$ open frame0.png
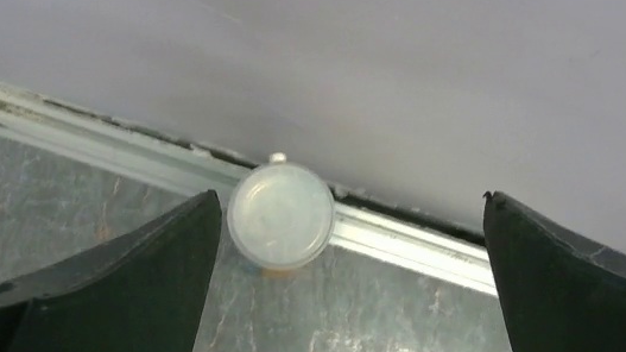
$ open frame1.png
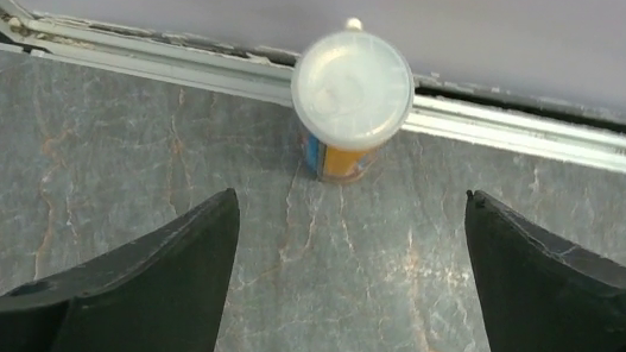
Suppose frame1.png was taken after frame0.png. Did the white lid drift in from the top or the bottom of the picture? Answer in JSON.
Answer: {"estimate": "the bottom"}
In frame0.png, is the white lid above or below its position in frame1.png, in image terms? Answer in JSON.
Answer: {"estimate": "below"}
